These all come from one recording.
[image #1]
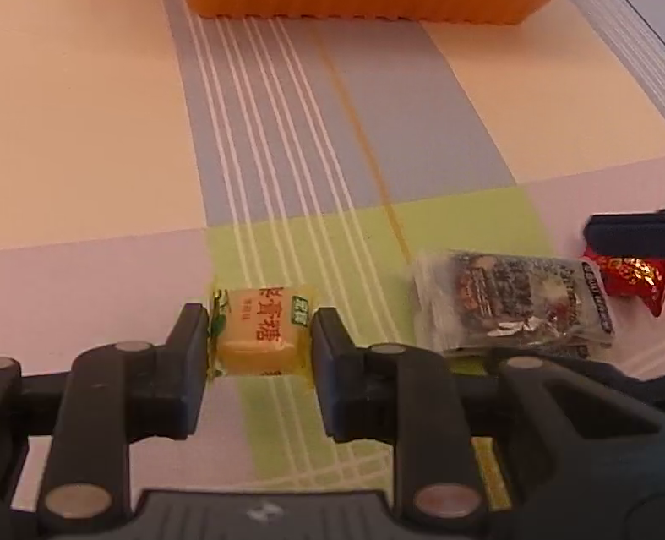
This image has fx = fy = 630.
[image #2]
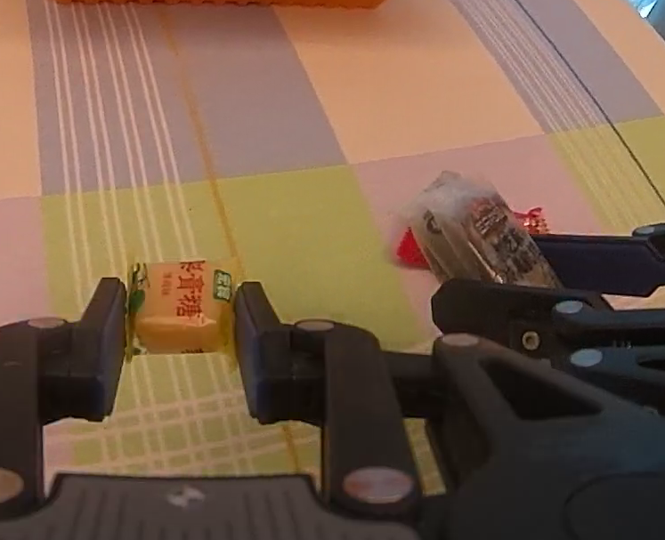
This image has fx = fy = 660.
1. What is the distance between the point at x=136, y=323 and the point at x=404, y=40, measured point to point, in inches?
They're about 12.3 inches apart.
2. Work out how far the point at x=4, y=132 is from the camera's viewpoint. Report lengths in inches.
Looks like 10.4 inches.
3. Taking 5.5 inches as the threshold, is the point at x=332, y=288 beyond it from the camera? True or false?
True.
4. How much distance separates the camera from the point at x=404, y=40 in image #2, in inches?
The depth is 15.7 inches.
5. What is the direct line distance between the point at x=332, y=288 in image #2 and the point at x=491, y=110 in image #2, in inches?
That's roughly 6.9 inches.
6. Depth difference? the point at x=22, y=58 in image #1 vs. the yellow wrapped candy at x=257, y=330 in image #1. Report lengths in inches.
by 4.3 inches
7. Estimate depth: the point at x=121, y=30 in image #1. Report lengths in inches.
Roughly 11.3 inches.
